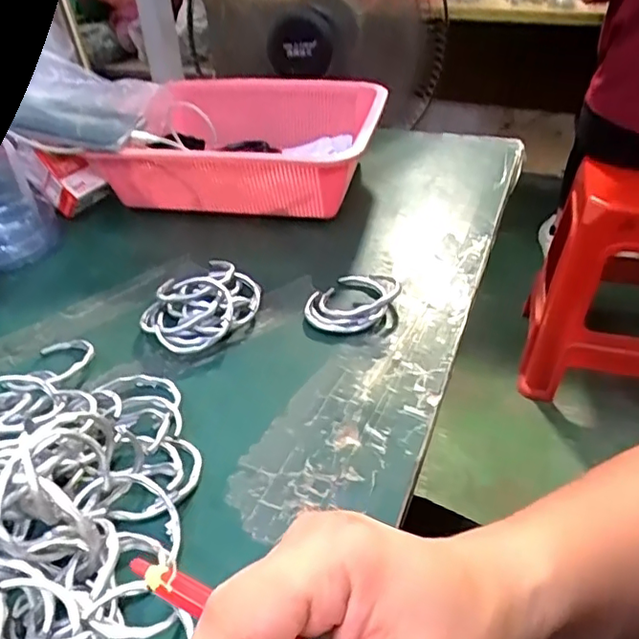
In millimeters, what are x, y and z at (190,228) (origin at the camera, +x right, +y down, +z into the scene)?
(-131, -93, 594)

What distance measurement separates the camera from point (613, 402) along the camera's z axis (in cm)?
130.5

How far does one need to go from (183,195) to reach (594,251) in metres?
0.91

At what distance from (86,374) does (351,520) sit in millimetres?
319

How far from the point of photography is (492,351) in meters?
1.64

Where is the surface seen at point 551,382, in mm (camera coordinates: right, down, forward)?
(541, 146, 1360)

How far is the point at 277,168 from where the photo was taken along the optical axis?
53.6 centimetres

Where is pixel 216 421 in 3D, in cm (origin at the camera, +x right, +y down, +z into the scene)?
(-6.9, 6.8, 39.2)

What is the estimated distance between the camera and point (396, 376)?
1.363 ft

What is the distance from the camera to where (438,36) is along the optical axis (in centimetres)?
77.3

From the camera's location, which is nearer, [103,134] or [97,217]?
[103,134]

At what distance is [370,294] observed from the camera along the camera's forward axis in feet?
1.60

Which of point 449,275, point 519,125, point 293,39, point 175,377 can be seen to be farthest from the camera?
point 519,125

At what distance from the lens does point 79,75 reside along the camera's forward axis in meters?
0.64

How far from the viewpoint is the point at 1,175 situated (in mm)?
570

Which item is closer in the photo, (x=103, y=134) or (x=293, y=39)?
(x=103, y=134)

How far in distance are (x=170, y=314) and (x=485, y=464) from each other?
950 millimetres

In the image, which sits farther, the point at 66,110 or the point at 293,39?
the point at 293,39

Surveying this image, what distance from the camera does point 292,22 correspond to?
787mm

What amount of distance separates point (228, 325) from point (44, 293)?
0.21m

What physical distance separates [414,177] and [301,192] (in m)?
0.18

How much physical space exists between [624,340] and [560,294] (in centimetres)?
16.6

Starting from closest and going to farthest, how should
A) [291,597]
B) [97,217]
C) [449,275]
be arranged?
[291,597], [449,275], [97,217]
